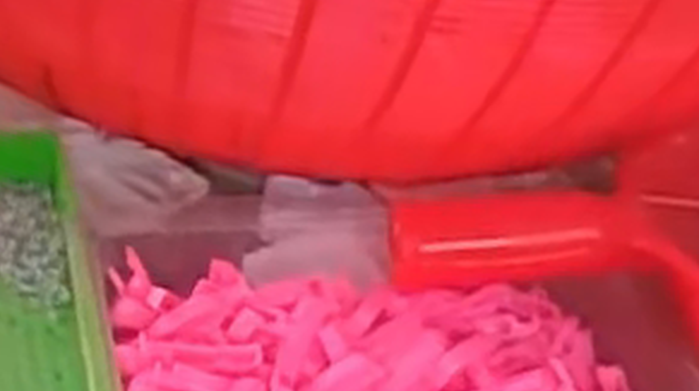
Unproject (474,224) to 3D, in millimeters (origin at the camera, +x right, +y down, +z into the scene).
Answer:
(43, 10, 498)

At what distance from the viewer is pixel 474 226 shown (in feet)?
1.633

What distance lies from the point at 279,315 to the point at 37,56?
13.7 centimetres

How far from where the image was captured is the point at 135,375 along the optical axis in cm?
46.8

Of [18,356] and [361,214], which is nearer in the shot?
[18,356]

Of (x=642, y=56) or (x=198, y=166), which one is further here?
(x=198, y=166)

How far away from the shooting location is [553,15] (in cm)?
46.5

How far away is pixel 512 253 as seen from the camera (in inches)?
19.64

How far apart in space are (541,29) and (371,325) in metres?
0.129

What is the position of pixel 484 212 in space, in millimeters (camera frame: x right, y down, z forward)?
(46, 6, 499)

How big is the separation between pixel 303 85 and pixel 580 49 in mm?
93

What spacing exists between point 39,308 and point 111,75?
0.096 metres

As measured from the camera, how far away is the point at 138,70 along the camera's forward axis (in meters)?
0.517

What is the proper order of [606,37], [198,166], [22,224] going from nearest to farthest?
[606,37] < [22,224] < [198,166]

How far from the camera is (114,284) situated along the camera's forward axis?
522 mm

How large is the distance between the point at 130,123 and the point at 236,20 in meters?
0.106

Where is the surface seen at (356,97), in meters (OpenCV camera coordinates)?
(0.002, -0.034, 0.495)

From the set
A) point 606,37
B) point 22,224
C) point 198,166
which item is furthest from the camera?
point 198,166

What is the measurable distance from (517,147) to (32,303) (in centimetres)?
19.7

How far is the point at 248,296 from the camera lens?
1.701ft

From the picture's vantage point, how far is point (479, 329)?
0.526m

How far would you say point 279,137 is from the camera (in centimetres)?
53.0

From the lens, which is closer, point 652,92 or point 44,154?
point 652,92
